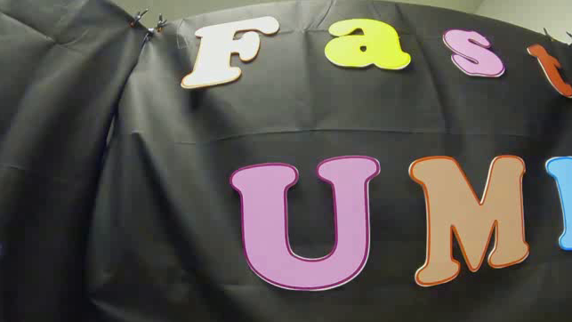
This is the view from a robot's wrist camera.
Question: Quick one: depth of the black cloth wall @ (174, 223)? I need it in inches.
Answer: 25.2

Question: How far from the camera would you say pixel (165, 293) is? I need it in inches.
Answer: 23.6

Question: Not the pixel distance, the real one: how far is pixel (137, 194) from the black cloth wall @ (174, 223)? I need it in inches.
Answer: 5.6

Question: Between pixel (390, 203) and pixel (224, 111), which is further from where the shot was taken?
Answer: pixel (224, 111)

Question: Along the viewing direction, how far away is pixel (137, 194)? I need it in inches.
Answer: 26.2

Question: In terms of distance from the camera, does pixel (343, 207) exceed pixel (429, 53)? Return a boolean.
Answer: false

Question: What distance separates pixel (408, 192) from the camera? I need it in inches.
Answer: 22.3

